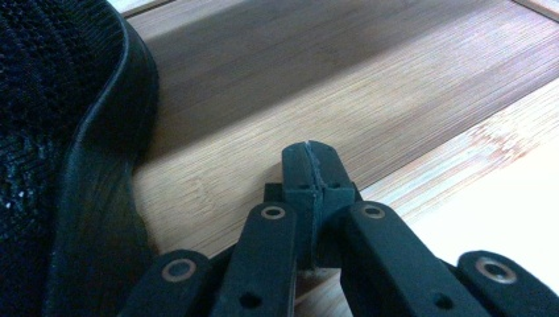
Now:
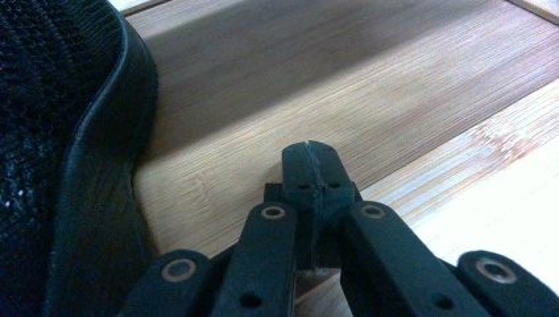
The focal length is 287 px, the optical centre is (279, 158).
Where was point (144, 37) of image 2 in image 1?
[145, 38]
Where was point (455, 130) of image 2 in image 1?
[455, 129]
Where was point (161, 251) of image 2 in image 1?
[162, 251]
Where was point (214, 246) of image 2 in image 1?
[214, 246]
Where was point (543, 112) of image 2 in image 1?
[545, 111]
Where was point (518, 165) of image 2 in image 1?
[519, 164]
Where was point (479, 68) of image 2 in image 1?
[480, 66]
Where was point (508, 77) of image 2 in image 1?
[509, 76]
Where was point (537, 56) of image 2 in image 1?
[539, 54]
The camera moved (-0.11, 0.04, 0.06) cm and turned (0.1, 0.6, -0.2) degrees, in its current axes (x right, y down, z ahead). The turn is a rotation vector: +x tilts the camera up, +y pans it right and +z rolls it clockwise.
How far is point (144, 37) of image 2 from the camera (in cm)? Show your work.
Match in image 1: (145, 38)
Lens distortion: small
Corrected for the turn = (145, 38) rotated by (-0.1, -0.6, 0.2) degrees = (142, 38)
Parallax in x = 142 − 144 = -2 px, too small to triangulate
Estimated depth ≈ 18.3 cm
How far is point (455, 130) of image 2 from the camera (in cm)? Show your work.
Match in image 1: (455, 129)
Lens distortion: small
Corrected for the turn = (455, 129) rotated by (-0.1, -0.6, 0.2) degrees = (451, 130)
Parallax in x = 451 − 455 = -4 px, too small to triangulate
Estimated depth ≈ 12.4 cm
